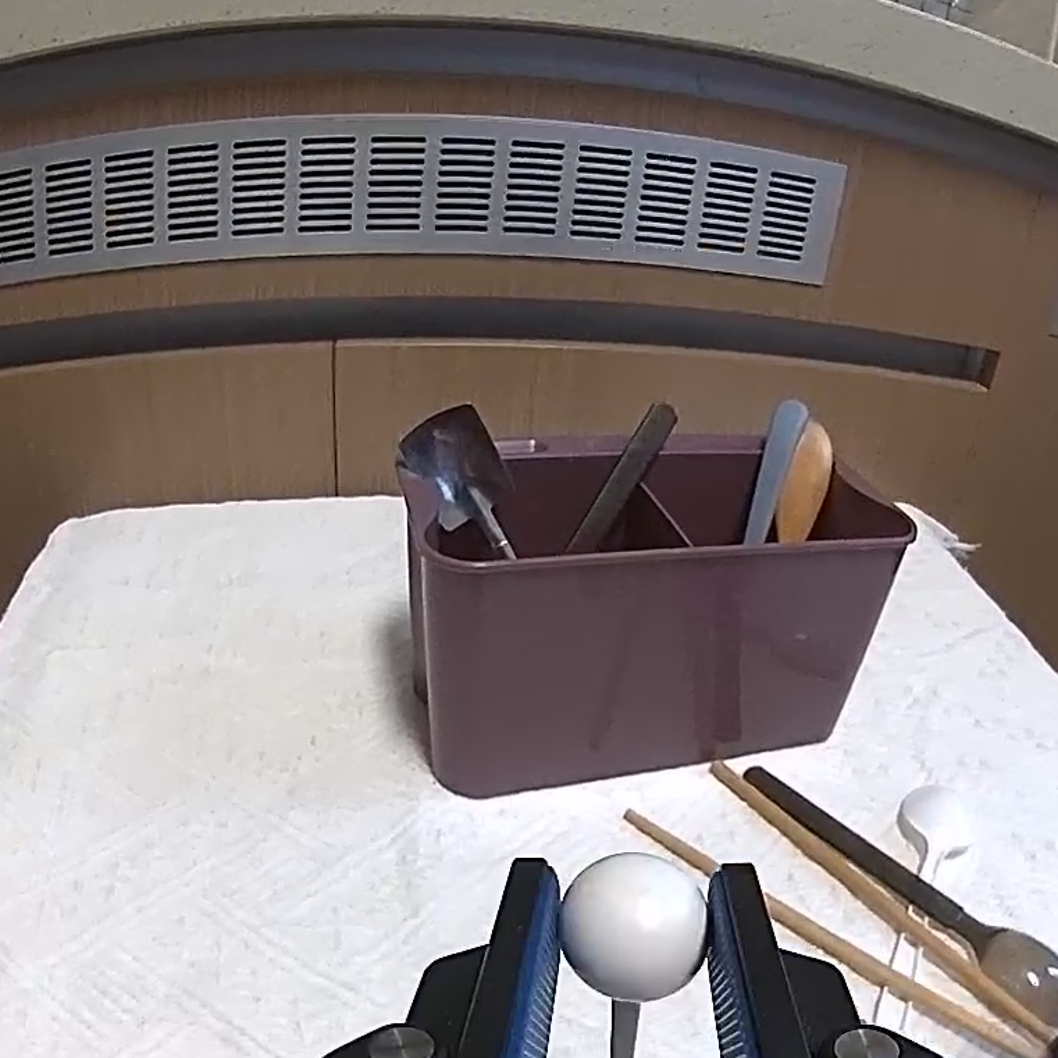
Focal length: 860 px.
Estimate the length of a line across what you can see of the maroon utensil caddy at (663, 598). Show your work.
Actual size ≈ 12.4 cm
Opposite edges: (654, 462), (674, 766)
Size in the image = √((674 - 654)² + (766 - 462)²) = 305 px
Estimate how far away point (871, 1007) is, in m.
0.264
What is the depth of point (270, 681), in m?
0.353
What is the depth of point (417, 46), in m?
0.352
